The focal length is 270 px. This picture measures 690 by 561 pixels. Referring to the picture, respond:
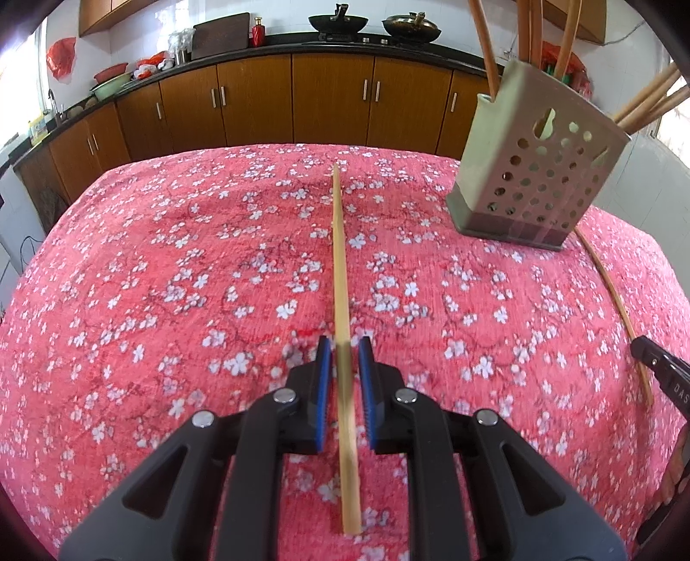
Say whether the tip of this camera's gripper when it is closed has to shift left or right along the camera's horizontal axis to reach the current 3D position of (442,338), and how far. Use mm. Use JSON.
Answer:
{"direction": "right", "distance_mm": 54}

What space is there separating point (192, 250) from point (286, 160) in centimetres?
14.3

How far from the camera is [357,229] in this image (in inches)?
7.31

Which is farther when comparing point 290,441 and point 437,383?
point 437,383

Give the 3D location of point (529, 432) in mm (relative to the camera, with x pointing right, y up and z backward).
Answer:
(100, -81, -98)

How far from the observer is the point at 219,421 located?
6.4 centimetres

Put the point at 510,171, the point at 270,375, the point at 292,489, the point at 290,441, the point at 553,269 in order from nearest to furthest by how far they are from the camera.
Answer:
the point at 290,441 → the point at 292,489 → the point at 270,375 → the point at 510,171 → the point at 553,269

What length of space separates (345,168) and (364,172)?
20 mm

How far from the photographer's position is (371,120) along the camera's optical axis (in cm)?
113.4

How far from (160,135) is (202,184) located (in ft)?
4.905

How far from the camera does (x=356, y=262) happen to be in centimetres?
16.5

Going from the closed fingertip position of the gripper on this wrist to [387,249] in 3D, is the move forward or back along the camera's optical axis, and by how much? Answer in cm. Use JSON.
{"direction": "forward", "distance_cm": 4.4}

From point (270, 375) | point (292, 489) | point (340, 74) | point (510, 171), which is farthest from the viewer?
point (340, 74)

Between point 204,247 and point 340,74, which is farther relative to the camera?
point 340,74

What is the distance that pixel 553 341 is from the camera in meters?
0.133

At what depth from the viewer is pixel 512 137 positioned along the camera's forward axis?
0.412ft

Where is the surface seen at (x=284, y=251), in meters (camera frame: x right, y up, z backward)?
(-0.038, 0.019, -0.168)

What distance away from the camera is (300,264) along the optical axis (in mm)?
162

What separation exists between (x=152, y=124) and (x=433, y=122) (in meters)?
1.577

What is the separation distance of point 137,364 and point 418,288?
17.1cm

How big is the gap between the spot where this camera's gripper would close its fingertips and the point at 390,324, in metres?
0.029

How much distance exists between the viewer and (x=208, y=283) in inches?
5.85

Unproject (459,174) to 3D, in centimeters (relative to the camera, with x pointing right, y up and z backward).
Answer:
(9.8, 9.1, -19.6)

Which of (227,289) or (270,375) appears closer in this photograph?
(270,375)

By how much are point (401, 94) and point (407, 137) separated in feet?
0.796

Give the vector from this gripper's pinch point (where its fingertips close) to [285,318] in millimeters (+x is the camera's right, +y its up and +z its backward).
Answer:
(-31, 15, -7)

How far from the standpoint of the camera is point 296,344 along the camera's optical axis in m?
0.129
